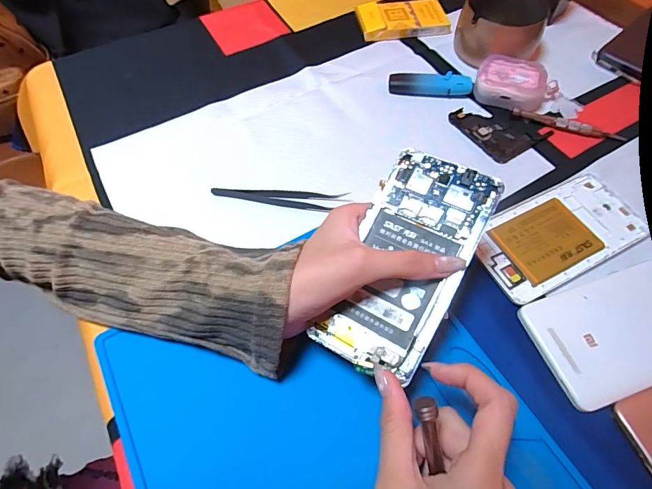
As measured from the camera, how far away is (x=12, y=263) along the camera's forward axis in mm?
277

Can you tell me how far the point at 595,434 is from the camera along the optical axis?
0.25 metres

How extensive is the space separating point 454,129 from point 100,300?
0.34m

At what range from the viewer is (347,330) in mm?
244

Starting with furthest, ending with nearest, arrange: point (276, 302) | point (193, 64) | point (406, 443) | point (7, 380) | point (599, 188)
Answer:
point (7, 380) → point (193, 64) → point (599, 188) → point (276, 302) → point (406, 443)

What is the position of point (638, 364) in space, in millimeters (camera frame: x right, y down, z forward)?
(206, 79, 262)

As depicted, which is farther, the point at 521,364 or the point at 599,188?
the point at 599,188

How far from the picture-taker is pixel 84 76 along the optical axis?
1.402 feet

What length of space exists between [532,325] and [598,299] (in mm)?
54

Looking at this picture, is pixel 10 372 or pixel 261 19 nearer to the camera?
pixel 261 19

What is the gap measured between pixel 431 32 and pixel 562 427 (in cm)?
42.0

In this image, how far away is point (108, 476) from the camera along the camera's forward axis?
1.330 feet

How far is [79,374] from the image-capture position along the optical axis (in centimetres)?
104.5

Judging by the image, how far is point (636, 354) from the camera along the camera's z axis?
0.27 meters

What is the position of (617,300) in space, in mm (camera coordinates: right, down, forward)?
(210, 41, 287)

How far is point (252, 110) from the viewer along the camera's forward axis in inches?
15.74

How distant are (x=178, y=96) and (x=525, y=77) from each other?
0.35 m

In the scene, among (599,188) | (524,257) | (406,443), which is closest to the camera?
(406,443)

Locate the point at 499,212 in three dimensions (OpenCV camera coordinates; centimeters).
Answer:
(14.4, -2.6, 33.0)

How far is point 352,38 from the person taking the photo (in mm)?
460

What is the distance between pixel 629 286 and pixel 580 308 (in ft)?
0.15

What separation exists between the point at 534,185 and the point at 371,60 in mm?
227

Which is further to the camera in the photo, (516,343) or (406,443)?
(516,343)
